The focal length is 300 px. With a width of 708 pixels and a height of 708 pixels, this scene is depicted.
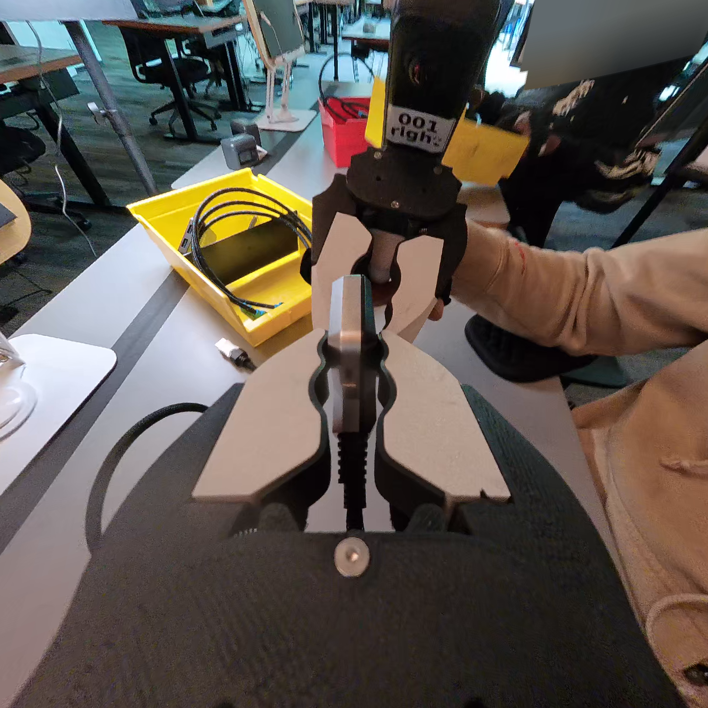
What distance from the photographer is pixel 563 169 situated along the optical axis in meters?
0.80

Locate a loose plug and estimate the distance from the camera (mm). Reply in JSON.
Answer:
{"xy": [229, 350], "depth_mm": 396}

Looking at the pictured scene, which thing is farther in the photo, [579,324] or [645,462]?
[579,324]

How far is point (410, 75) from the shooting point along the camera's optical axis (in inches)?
5.70

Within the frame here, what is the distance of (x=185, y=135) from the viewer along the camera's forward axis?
2.90 meters

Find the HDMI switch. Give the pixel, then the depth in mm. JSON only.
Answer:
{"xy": [346, 344], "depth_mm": 108}

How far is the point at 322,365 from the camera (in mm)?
102

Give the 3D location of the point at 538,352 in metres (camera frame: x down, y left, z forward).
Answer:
(-0.002, -0.250, 0.403)

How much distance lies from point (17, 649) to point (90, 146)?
12.496 feet

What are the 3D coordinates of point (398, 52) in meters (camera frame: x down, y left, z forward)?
(-0.138, -0.020, 0.136)

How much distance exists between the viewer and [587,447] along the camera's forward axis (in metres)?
0.36

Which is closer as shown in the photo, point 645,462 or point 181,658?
point 181,658

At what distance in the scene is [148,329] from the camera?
1.418ft

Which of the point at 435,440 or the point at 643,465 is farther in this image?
the point at 643,465

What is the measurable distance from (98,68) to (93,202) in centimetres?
212.7

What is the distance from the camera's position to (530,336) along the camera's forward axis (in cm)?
38.0

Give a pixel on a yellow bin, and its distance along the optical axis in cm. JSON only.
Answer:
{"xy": [160, 218], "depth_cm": 47.6}

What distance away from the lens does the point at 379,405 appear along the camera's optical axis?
349mm

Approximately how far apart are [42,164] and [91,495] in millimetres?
3503

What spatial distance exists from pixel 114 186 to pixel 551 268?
297.6cm
